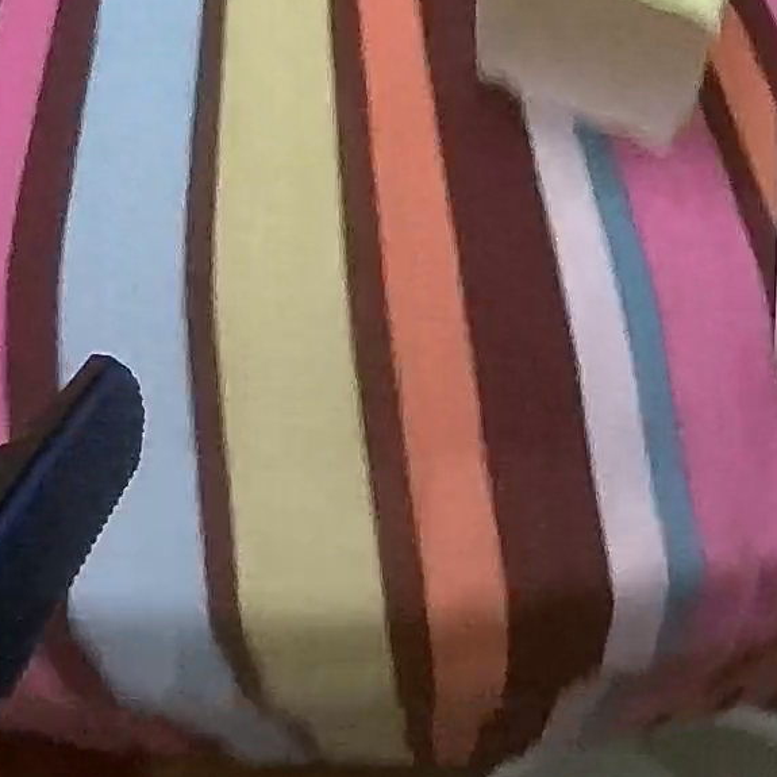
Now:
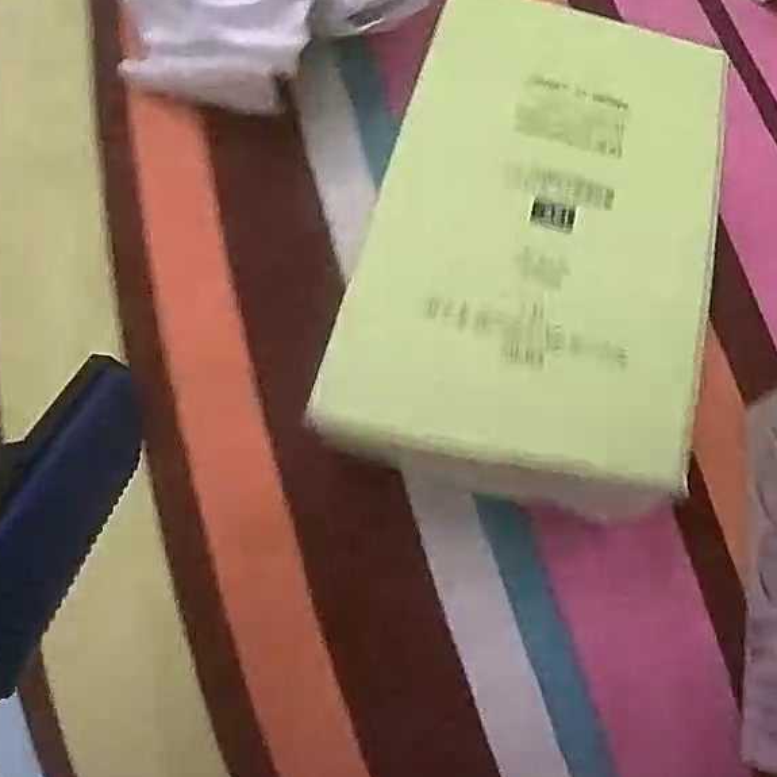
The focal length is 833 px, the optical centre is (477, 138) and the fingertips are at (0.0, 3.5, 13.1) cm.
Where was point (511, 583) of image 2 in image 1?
[597, 180]
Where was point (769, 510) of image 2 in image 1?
out of view
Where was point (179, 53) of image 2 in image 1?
out of view
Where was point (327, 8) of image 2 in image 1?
out of view
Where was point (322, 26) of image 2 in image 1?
out of view
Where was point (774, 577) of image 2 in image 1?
out of view
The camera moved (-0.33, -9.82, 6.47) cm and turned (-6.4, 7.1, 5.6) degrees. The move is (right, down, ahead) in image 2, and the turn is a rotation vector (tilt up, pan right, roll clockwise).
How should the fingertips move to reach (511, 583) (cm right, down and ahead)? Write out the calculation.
Same point in image 1: (597, 180)
Lens distortion: too large to triangulate
Estimated depth ≈ 14.2 cm
Right of the camera ≈ 0.6 cm
Down from the camera ≈ 8.4 cm
Offset = (right, down, depth) - fingertips = (0.6, 8.4, 14.2) - (0.0, 3.5, 13.1) = (0.6, 4.9, 1.1) cm
Between the fingers? no
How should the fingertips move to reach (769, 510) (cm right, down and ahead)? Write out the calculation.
Same point in image 1: out of view, so can't triangulate
Estimated depth ≈ 14.6 cm
Right of the camera ≈ 5.8 cm
Down from the camera ≈ 7.4 cm
Offset = (right, down, depth) - fingertips = (5.8, 7.4, 14.6) - (0.0, 3.5, 13.1) = (5.8, 3.9, 1.5) cm
Between the fingers? no
